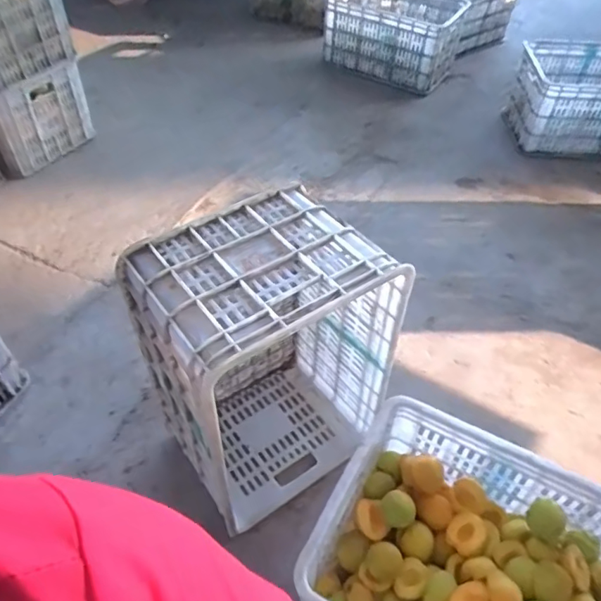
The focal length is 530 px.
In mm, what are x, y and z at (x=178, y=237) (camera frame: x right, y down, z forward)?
(-190, -98, 818)

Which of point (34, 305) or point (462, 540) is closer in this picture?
point (462, 540)

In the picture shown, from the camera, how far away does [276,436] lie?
1119 mm

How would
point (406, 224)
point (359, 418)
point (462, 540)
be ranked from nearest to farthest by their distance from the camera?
point (462, 540) → point (359, 418) → point (406, 224)

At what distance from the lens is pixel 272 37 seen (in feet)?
8.64

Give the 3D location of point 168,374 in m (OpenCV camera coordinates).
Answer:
(-0.214, 0.120, 0.853)

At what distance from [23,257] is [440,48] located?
5.665 feet

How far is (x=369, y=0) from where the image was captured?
2336mm

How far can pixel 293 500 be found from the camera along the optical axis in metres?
1.03

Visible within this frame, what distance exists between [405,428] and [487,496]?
0.585ft

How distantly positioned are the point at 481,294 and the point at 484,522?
736 millimetres

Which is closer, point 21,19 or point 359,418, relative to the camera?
point 359,418

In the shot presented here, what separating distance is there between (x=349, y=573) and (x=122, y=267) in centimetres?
60.7

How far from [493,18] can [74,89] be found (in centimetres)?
189.4

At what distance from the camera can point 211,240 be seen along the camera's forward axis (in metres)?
0.82

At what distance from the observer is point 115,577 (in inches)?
7.43

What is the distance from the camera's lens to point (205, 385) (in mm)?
636

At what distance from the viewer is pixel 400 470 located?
927 millimetres

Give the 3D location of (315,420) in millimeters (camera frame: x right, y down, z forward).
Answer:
(33, 263, 1153)

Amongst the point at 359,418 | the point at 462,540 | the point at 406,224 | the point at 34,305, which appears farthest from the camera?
the point at 406,224

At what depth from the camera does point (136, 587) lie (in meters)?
0.19

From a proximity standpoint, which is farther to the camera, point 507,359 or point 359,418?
point 507,359

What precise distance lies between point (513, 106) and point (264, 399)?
1.53 meters
